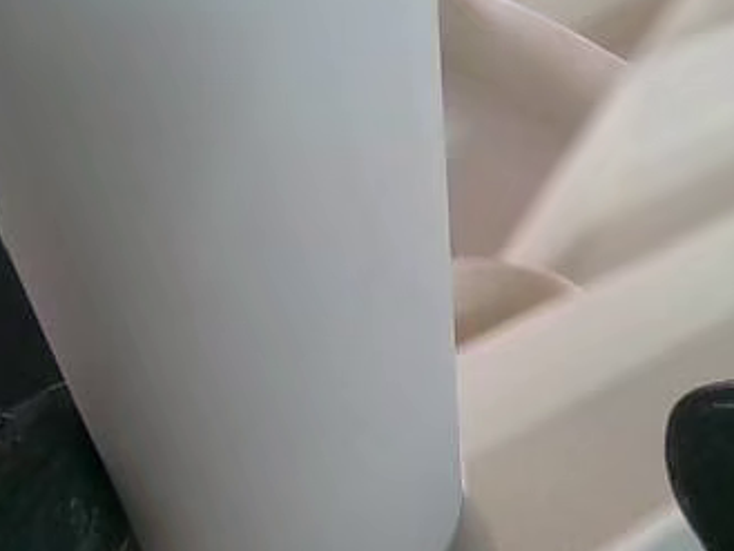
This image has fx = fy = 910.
Compute the depth of pixel x=273, y=478 in camera coordinates. Answer in a sentence.
Pixel x=273, y=478 sits about 7.5 centimetres away.
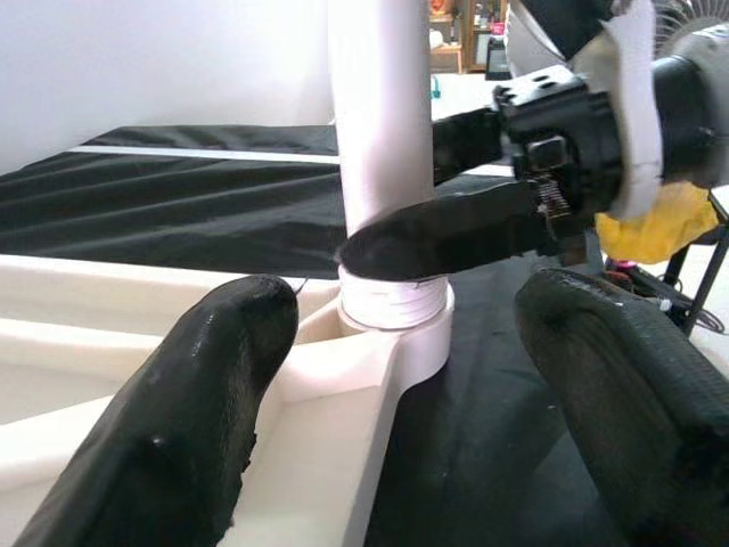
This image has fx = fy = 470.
Compute the depth of pixel x=677, y=162 in camera coordinates. Answer in a sentence.
Pixel x=677, y=162 sits about 15.6 centimetres away.
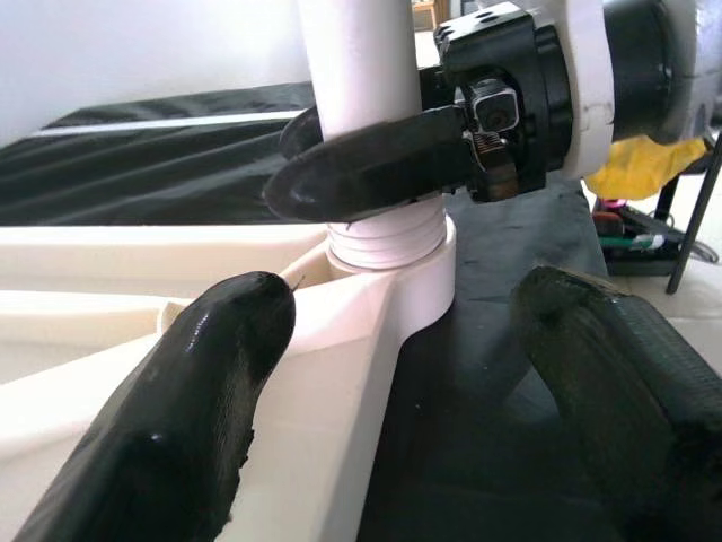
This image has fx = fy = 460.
Compute the depth of pixel x=419, y=501 in camera coordinates. Answer in a sentence.
Pixel x=419, y=501 sits about 15.5 centimetres away.
